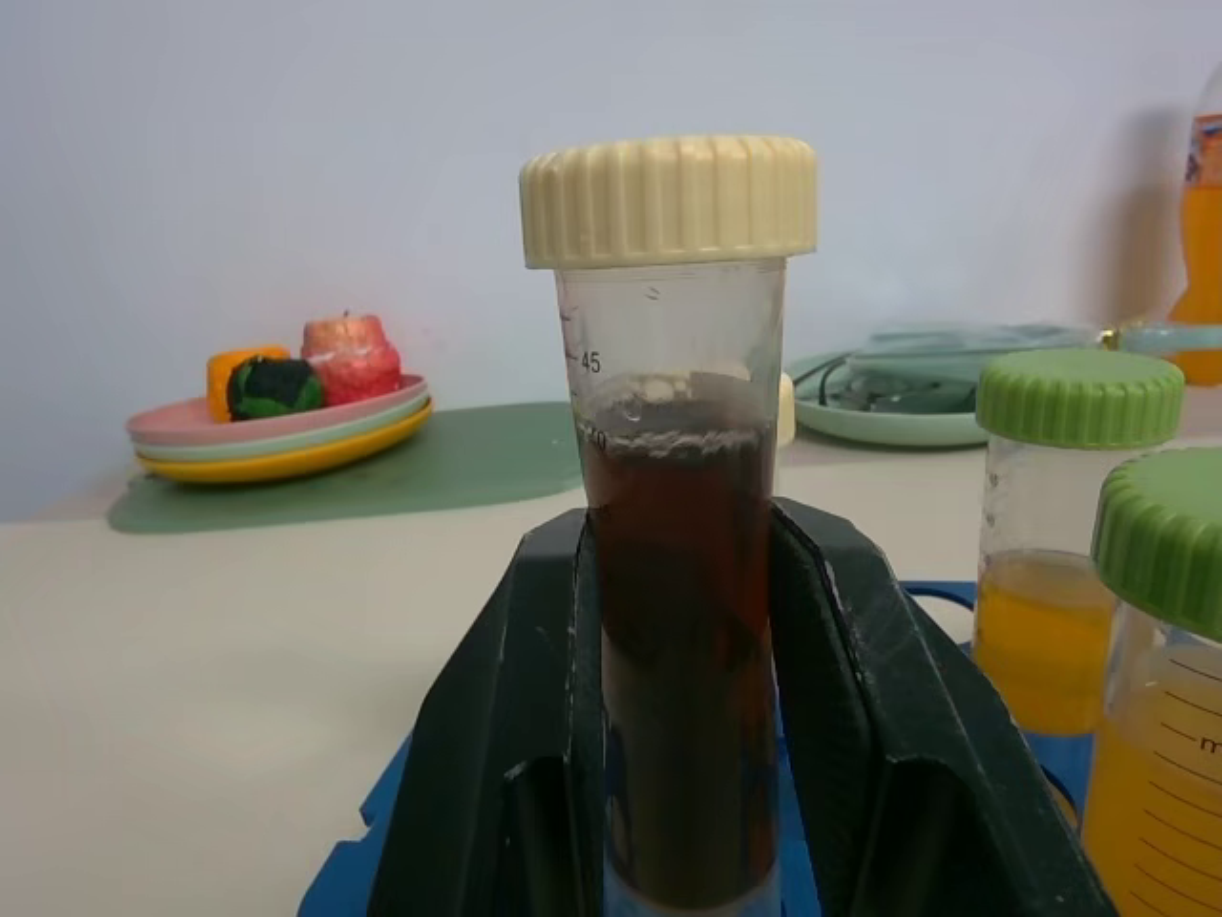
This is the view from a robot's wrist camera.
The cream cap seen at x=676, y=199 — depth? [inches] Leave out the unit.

2.9

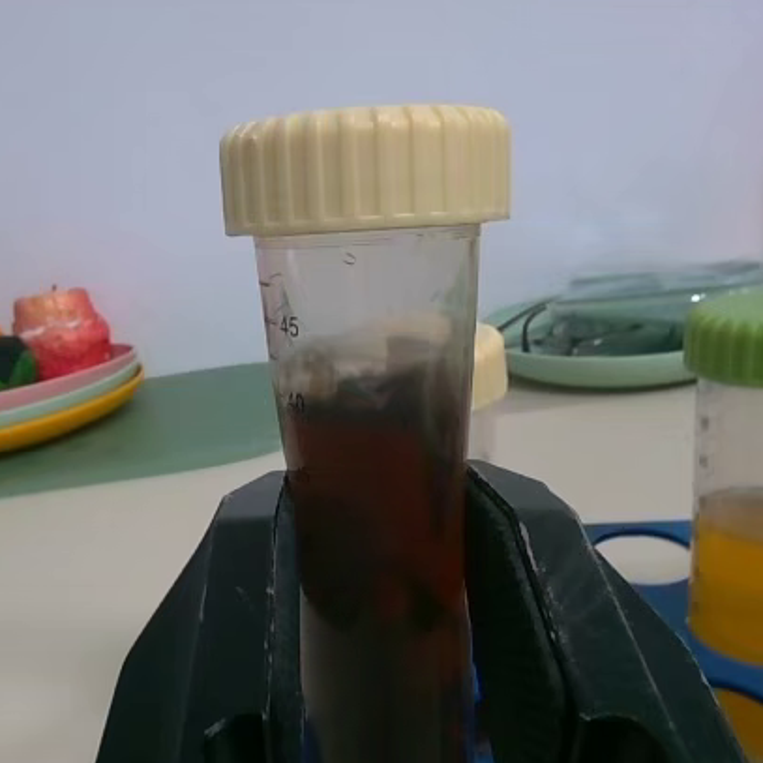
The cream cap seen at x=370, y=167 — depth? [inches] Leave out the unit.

2.9

